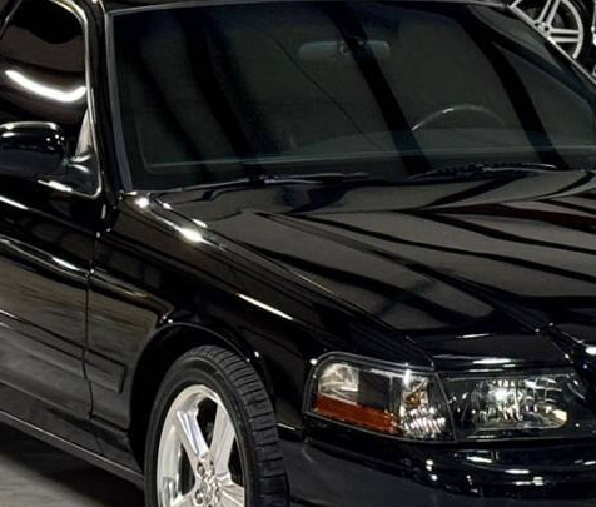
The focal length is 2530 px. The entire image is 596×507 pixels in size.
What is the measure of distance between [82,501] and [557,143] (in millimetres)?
1572

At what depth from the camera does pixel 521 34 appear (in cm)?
686

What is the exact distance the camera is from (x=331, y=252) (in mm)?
5578

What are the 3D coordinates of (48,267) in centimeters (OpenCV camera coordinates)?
(-60, 3, 615)

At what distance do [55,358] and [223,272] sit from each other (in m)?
0.74

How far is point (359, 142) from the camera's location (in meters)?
6.30

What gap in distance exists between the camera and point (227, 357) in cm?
547

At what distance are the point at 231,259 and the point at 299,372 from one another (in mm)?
447

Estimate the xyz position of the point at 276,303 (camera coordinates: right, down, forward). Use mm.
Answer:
(-47, 107, 5391)

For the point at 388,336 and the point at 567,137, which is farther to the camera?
the point at 567,137

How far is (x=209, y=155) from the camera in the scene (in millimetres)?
6151

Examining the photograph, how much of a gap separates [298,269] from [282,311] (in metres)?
0.15

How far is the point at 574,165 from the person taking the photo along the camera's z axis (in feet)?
21.2

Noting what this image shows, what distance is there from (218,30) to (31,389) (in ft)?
3.35

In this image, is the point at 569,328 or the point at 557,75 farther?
the point at 557,75

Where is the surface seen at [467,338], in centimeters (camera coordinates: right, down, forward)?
(35, 17, 516)

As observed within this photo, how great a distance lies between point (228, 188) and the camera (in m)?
6.05

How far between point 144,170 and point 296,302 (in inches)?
33.7

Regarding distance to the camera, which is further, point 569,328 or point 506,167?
point 506,167

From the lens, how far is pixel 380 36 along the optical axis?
659 cm

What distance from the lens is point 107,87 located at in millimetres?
6220
